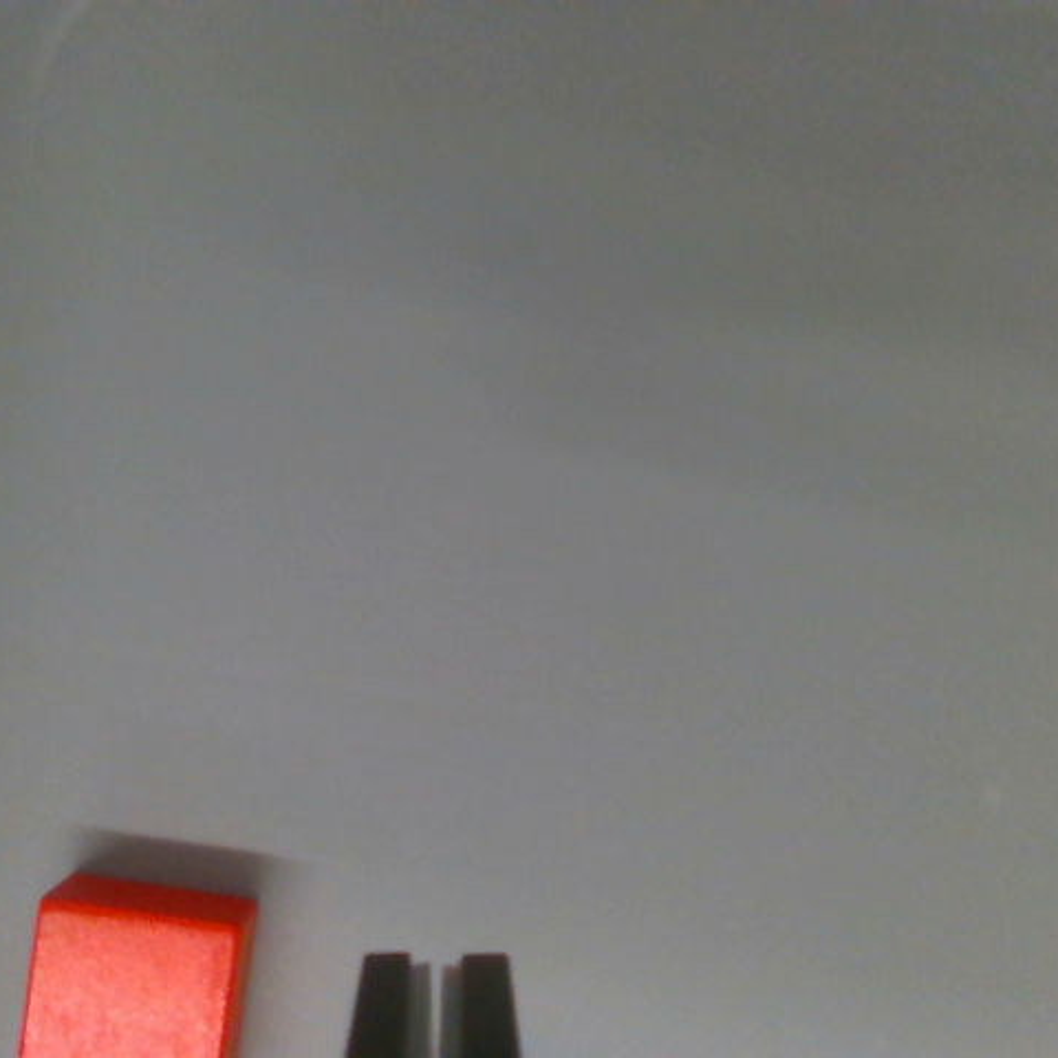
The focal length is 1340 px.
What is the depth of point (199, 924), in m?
0.290
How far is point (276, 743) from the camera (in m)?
0.306
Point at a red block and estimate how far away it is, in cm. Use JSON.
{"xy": [139, 964], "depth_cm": 28.9}
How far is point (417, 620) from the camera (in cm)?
30.4
